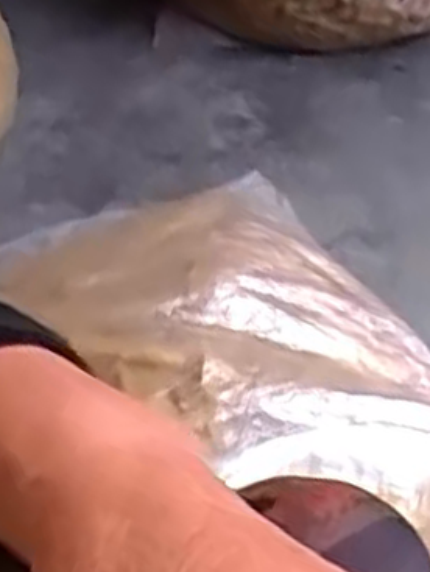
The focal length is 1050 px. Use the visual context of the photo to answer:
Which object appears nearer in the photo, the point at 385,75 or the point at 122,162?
the point at 122,162

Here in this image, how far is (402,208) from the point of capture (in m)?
1.107

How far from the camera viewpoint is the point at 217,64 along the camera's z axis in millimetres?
1379

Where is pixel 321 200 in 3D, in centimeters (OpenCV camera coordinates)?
(11.7, -9.4, 115.0)

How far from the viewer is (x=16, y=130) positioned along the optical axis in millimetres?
1264

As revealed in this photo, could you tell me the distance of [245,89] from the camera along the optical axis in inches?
51.83

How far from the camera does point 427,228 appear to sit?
1.089 meters

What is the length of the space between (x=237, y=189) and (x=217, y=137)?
285mm

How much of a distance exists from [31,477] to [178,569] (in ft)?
0.156

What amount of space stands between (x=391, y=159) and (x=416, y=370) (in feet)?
1.153

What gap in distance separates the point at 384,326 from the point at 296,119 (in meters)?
0.436

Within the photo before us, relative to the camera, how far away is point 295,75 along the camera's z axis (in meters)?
1.355

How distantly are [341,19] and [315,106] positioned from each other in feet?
0.474

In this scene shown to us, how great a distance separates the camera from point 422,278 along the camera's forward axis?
105.1 centimetres

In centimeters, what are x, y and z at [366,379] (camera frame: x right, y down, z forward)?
(11.9, 7.3, 81.8)

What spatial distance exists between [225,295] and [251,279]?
0.095 feet

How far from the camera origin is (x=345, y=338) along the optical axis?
0.856 meters

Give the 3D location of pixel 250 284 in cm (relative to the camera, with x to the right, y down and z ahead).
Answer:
(2.9, -0.1, 85.9)

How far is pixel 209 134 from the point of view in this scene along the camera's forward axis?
1.273m
